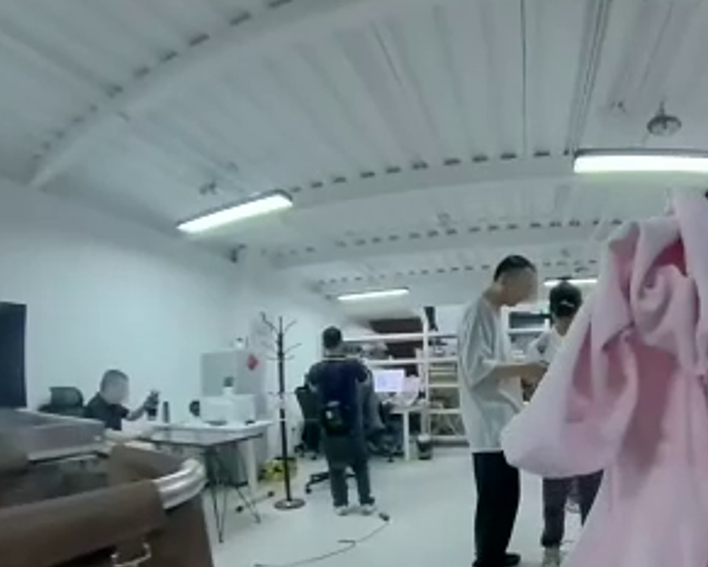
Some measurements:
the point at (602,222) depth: 3741 mm
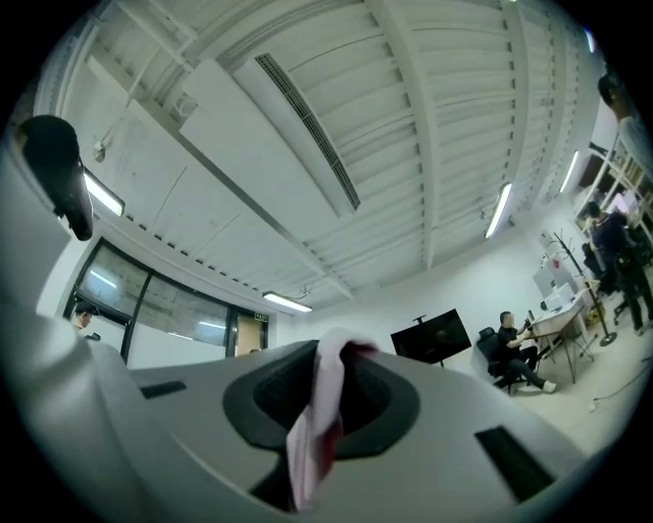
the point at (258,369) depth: 64 mm
